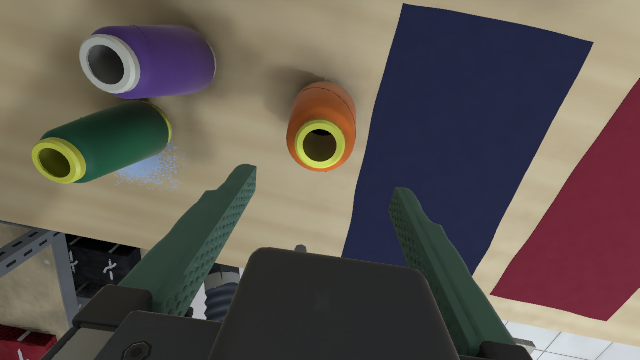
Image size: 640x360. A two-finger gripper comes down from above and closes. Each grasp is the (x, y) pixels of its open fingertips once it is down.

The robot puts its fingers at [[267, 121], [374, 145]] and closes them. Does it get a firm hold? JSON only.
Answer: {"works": true}

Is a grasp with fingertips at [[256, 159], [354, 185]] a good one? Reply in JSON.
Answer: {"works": false, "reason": "slips"}

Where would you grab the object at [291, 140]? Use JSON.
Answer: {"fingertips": [[277, 122], [366, 134]]}

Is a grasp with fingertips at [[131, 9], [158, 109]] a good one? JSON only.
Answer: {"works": true}

